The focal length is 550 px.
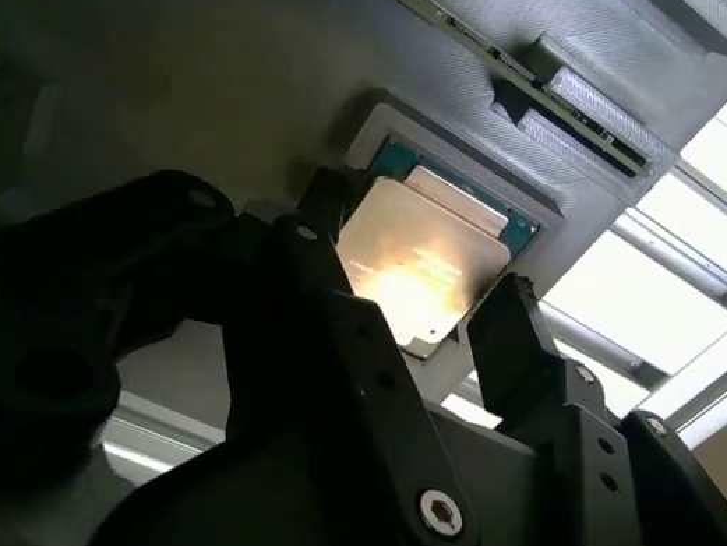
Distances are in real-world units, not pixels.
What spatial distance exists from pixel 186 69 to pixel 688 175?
0.137 metres

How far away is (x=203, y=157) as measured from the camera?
0.478 ft

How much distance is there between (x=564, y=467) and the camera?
0.086 meters

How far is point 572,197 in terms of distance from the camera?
0.479 ft

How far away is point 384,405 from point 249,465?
0.019 meters

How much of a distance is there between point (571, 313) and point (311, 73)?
4.31 inches

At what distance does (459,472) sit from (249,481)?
31 millimetres

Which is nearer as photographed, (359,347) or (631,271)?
(359,347)

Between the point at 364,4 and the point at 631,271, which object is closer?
the point at 364,4

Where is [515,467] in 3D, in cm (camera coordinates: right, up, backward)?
(2.4, -3.1, -8.6)

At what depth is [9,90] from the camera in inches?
5.45

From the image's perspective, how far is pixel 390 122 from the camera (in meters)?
0.128

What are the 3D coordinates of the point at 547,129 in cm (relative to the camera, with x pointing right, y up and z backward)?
(3.9, 3.0, -11.3)

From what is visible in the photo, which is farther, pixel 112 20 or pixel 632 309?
pixel 632 309

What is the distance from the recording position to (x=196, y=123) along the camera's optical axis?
141mm

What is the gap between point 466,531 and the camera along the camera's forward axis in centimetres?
6.2

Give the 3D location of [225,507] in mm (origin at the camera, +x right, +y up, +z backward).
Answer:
(-15, -26, -62)

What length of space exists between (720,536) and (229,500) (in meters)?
0.077

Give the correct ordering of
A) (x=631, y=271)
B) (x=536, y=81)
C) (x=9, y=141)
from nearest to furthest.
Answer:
(x=536, y=81) → (x=9, y=141) → (x=631, y=271)

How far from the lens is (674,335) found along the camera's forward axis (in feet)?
0.591

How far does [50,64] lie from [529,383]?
0.441 ft

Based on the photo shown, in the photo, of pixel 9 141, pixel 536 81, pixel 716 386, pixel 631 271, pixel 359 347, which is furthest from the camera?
pixel 716 386

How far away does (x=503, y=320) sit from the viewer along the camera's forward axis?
137mm
